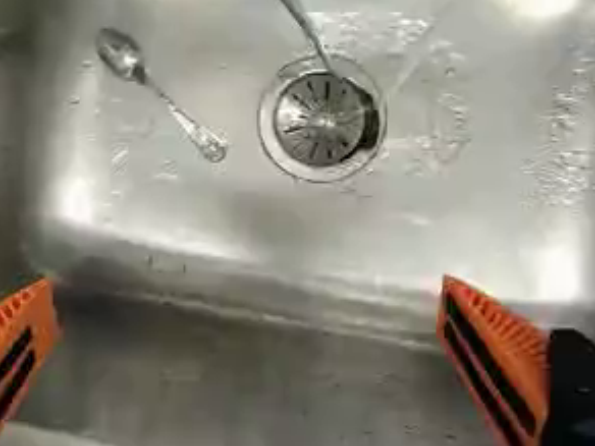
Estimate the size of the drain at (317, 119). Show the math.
Actual size ≈ 10.8 cm
Opposite edges: (259, 119), (382, 119)
Size in the image = 382 - 259 = 123 px
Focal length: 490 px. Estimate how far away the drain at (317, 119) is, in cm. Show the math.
Distance from the camera = focal length * actual size / size in the image = 490 * 10.8 / 123 = 43.0 cm
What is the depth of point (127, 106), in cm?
44.3
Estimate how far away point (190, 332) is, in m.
0.37
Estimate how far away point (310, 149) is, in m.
0.43
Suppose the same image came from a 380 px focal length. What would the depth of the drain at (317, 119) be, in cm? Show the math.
Distance from the camera = focal length * actual size / size in the image = 380 * 10.8 / 123 = 33.4 cm
